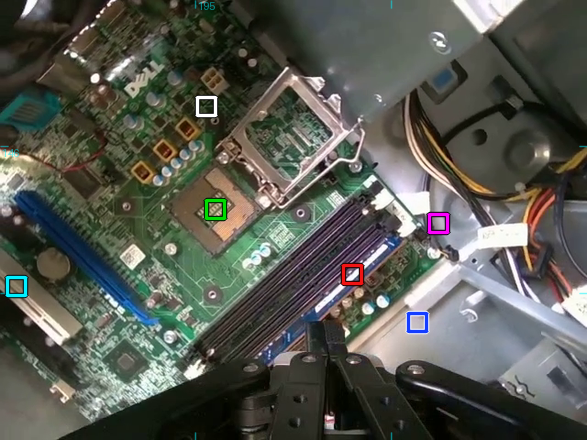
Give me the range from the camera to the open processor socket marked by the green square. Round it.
Approximately 22 cm.

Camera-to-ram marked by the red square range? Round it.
Approximately 20 cm.

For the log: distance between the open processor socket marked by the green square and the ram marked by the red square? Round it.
Approximately 9 cm.

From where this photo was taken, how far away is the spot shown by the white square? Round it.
Approximately 21 cm.

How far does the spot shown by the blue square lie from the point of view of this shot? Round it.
Approximately 24 cm.

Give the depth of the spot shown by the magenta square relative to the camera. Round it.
Approximately 23 cm.

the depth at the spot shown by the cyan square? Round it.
Approximately 21 cm.

